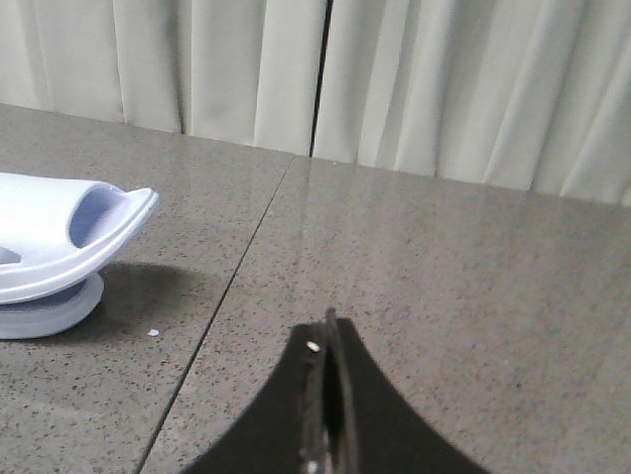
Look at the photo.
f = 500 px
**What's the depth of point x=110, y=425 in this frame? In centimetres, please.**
30.7cm.

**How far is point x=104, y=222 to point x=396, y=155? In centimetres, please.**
47.1cm.

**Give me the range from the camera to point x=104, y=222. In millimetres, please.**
366mm.

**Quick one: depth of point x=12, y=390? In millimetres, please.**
321mm.

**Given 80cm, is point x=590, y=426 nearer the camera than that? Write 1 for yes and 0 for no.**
1

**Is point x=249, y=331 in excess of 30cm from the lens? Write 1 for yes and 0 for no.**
1

